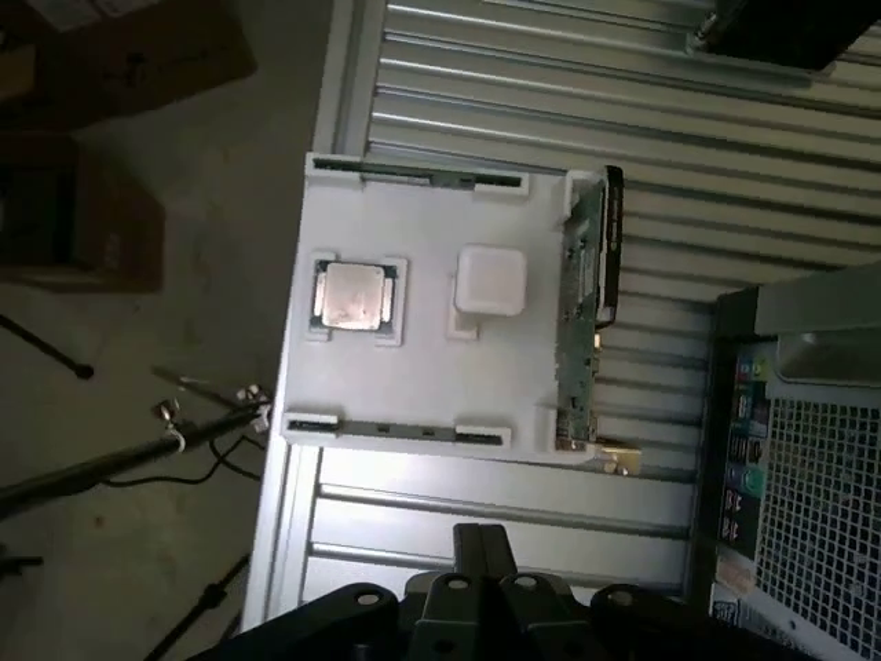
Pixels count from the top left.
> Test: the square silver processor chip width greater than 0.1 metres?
nope
